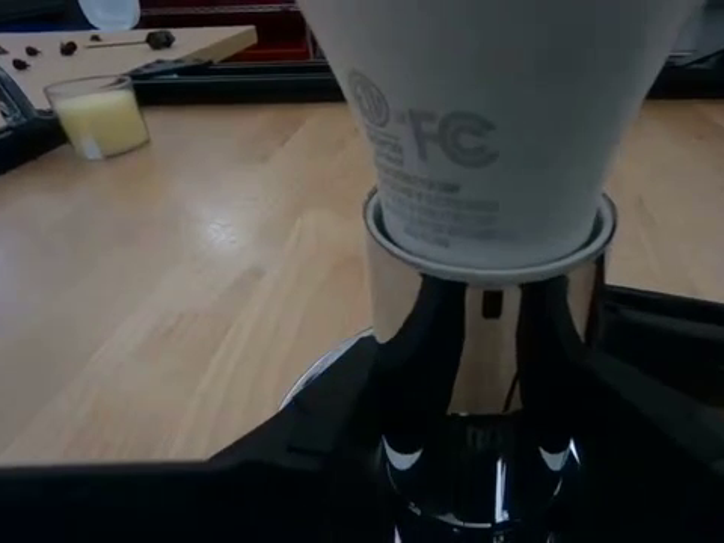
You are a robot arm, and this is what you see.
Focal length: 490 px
Give me the fingertip distance to the shiny chrome socket at (486, 362). No need to be exact. about 3 cm
